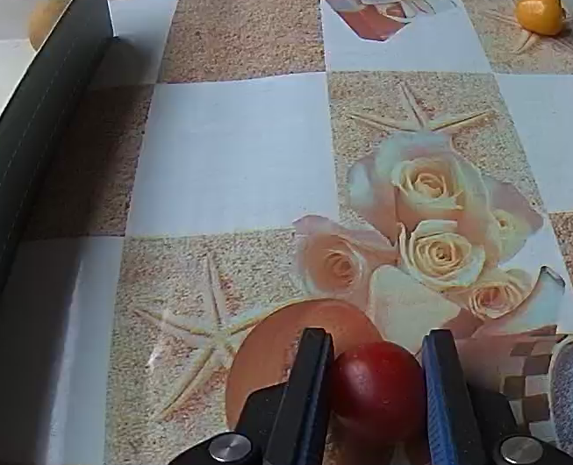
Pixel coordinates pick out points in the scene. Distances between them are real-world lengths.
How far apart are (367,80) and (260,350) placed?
105 mm

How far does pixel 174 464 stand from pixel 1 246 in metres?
0.096

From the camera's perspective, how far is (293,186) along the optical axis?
0.160 m

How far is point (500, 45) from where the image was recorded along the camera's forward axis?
197 mm

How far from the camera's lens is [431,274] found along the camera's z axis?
0.142 m

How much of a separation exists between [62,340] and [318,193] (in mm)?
84

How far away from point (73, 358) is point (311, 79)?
12.1 cm

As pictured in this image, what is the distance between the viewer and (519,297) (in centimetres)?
13.5

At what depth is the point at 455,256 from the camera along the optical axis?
5.67 inches

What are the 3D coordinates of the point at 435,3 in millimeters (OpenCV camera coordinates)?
(63, -100, 214)

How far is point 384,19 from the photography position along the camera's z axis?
0.207 meters

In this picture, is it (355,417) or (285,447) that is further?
(355,417)

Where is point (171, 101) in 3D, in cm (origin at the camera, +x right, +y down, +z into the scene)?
(-4.2, -4.5, 18.5)

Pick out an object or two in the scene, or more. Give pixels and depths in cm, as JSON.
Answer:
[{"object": "table", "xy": [233, 153], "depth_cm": 16.9}]

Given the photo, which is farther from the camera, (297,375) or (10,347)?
(10,347)

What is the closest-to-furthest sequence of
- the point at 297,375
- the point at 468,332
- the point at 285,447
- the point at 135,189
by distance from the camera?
the point at 285,447
the point at 297,375
the point at 468,332
the point at 135,189

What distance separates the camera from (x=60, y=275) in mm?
147

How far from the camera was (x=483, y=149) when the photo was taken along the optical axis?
16.5 cm
